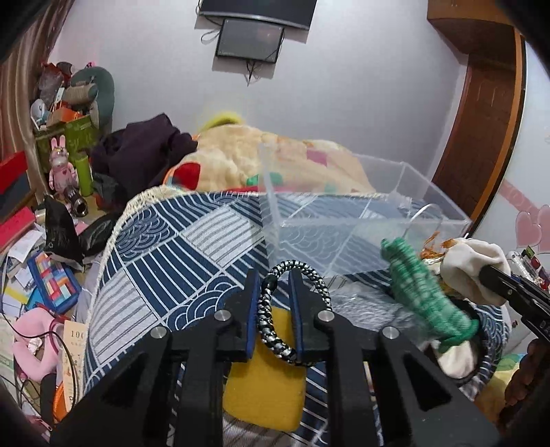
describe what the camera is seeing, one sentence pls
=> Black gripper fingers reach into a cluttered bedroom, in front of a bed with a clear plastic bin and assorted items on it.
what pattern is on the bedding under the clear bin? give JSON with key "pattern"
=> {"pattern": "stripes"}
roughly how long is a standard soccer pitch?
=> A standard soccer pitch is roughly 105 metres long.
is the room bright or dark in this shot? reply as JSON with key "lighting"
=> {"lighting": "bright"}
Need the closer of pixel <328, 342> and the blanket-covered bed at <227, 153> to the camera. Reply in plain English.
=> pixel <328, 342>
